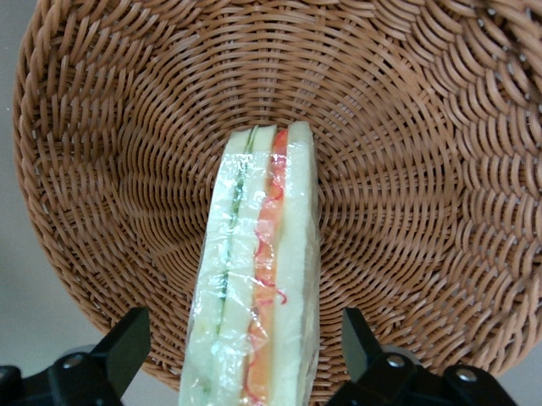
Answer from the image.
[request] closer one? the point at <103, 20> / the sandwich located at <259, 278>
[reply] the sandwich located at <259, 278>
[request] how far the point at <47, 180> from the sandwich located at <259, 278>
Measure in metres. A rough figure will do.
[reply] around 0.15 m
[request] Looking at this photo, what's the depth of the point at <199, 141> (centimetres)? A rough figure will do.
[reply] around 20 cm
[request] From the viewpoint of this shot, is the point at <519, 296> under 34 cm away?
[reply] yep
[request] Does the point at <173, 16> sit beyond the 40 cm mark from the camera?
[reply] nope
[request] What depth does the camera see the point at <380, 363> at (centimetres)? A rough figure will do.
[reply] around 10 cm
